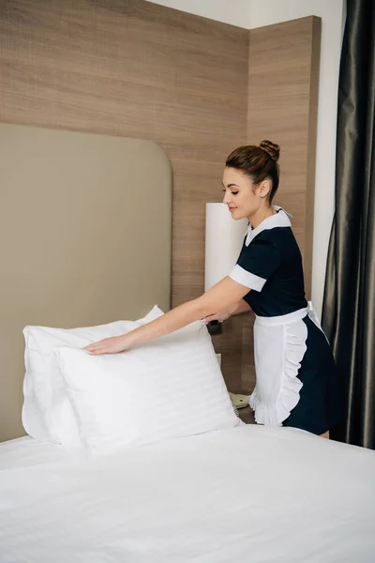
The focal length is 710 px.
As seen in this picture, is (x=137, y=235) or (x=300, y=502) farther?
(x=137, y=235)

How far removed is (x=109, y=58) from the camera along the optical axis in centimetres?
291

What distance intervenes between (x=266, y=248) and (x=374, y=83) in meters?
1.00

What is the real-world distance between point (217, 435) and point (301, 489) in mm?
491

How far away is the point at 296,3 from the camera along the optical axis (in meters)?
3.38

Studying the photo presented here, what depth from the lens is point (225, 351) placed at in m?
3.53

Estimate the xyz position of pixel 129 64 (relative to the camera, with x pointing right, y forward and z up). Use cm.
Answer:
(-24, 300, 91)

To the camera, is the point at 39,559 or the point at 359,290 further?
the point at 359,290

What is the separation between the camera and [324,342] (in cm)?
270

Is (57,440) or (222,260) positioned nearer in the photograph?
(57,440)

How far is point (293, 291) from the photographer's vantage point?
2613mm

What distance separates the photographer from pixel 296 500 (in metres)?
1.93

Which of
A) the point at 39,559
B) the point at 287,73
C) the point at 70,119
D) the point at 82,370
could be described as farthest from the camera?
the point at 287,73

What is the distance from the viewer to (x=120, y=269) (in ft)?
9.39

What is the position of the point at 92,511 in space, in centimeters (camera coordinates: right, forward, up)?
(-25, 185, -60)

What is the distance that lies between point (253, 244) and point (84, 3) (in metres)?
1.18

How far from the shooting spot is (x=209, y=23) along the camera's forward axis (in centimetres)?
330

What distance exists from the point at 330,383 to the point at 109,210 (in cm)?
108

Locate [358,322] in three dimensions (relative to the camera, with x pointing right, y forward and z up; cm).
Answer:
(76, 317, -18)

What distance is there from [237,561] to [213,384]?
100 centimetres

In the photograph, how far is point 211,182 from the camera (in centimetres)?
338

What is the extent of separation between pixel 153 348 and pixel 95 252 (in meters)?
0.48

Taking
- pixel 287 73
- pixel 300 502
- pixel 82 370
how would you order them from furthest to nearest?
pixel 287 73, pixel 82 370, pixel 300 502
